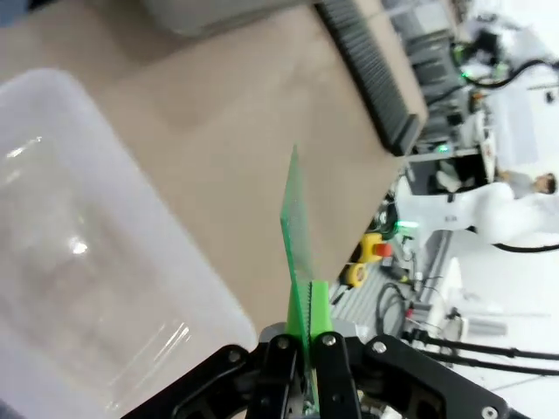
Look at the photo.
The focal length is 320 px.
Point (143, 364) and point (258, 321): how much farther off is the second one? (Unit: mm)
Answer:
124
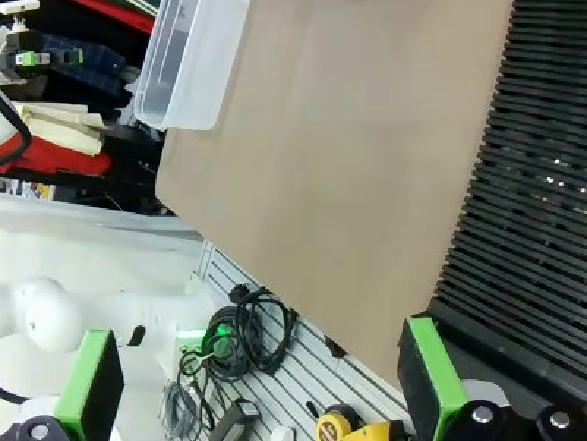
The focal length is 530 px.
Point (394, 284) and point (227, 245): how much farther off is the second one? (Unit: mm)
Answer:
289
